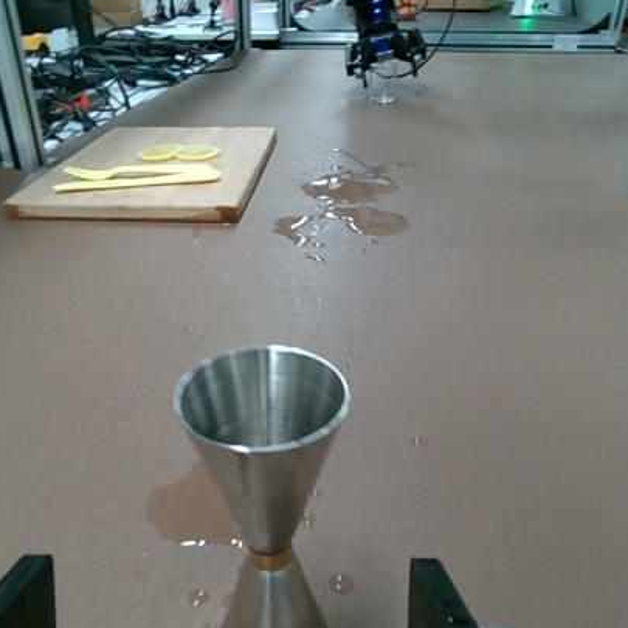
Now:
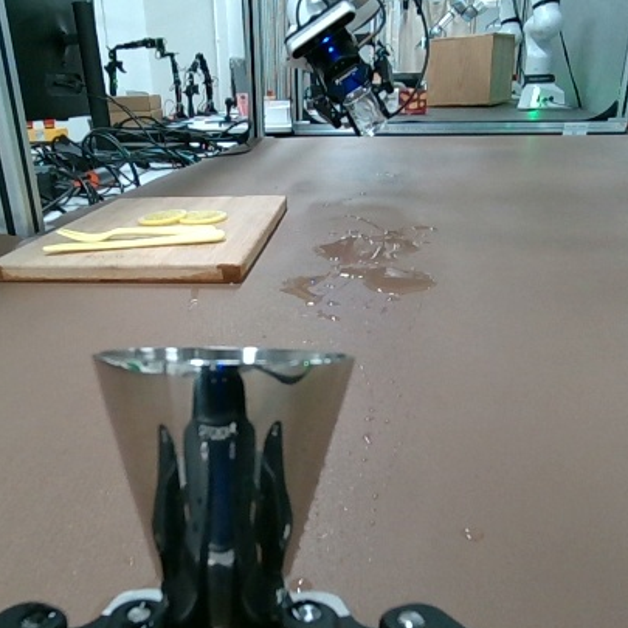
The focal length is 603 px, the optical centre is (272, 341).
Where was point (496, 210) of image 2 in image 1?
[473, 145]
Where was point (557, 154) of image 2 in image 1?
[541, 78]
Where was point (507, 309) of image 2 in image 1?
[470, 252]
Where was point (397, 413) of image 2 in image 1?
[370, 347]
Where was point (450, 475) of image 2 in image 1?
[407, 398]
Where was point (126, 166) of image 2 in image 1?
[114, 86]
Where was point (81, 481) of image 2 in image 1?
[122, 403]
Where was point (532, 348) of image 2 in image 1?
[485, 290]
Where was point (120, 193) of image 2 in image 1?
[111, 117]
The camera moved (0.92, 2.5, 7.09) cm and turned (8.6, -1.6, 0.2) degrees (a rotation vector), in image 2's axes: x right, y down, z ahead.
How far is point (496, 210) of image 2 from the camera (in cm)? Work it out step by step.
Match in image 1: (473, 145)
Lens distortion: small
Without the rotation = (473, 145) rotated by (-8.6, 1.6, -0.2) degrees = (484, 239)
Shift in y = 239 - 210 = 29 px
Pixels from centre = 239 - 341 = -102 px
Depth = (focal length * move down - pixels from centre * move ahead) / shift = (603 * 2.5 - (-102) * 7.09) / 29 = (1507.5 - (-723.18)) / 29 = 2230.68 / 29 = 76.9 cm
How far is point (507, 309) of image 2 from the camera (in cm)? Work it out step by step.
Match in image 1: (470, 252)
Lens distortion: small
Without the rotation = (470, 252) rotated by (-8.6, 1.6, -0.2) degrees = (486, 342)
Shift in y = 342 - 309 = 33 px
Pixels from centre = 342 - 341 = 1 px
Depth = (focal length * move down - pixels from centre * move ahead) / shift = (603 * 2.5 - 1 * 7.09) / 33 = (1507.5 - 7.09) / 33 = 1500.41 / 33 = 45.5 cm
